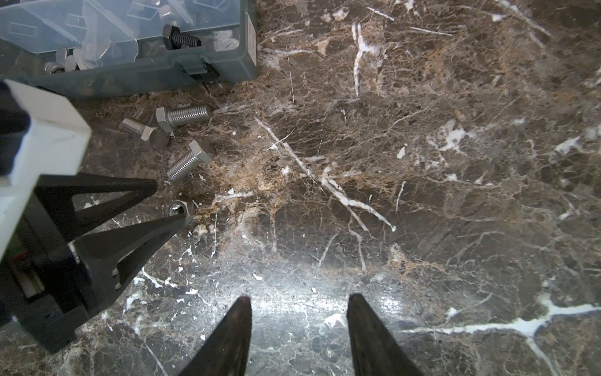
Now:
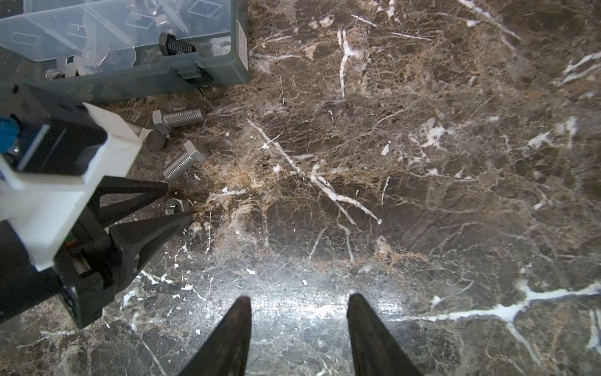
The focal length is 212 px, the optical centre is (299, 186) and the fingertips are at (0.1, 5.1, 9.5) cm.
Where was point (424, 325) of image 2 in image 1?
[439, 337]
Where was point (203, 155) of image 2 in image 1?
[209, 156]
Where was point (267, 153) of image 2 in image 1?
[275, 154]
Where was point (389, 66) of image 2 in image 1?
[407, 63]
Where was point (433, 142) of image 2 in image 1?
[452, 145]
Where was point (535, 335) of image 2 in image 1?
[557, 351]
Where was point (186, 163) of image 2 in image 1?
[191, 163]
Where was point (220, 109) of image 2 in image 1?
[226, 107]
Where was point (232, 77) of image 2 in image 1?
[239, 73]
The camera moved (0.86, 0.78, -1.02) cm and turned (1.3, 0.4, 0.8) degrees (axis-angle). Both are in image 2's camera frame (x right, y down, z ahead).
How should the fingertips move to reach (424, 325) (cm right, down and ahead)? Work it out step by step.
In image 1: (439, 337)
Lens distortion: small
With the camera's turn undone = (439, 337) rotated by (-1.3, -0.4, -0.8) degrees = (441, 342)
Disparity in x = 441 − 424 = 17 px
Pixels from centre = 441 − 299 = 142 px
Depth = (focal length × move right − pixels from centre × move ahead) / disparity = (212 × 0.86 − 142 × (-1.02)) / 17 = (182.32 − (-144.84)) / 17 = 327.16 / 17 = 19.2 cm
Right of the camera ≈ 11.4 cm
Down from the camera ≈ 11.8 cm
Offset = (right, down, depth) − fingertips = (11.4, 11.8, 19.2) − (0.1, 5.1, 9.5) = (11.3, 6.7, 9.7) cm
Is that point where the fingertips would close? no
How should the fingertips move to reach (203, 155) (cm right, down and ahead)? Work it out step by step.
In image 1: (209, 156)
Lens distortion: small
With the camera's turn undone = (209, 156) rotated by (-1.3, -0.4, -0.8) degrees = (207, 162)
Disparity in y = 162 − 155 = 7 px, too small to triangulate
Depth by eye ≈ 22.2 cm
Right of the camera ≈ -10.1 cm
Down from the camera ≈ -3.0 cm
Offset = (right, down, depth) − fingertips = (-10.1, -3.0, 22.2) − (0.1, 5.1, 9.5) = (-10.2, -8.1, 12.7) cm
Is that point where the fingertips would close? no
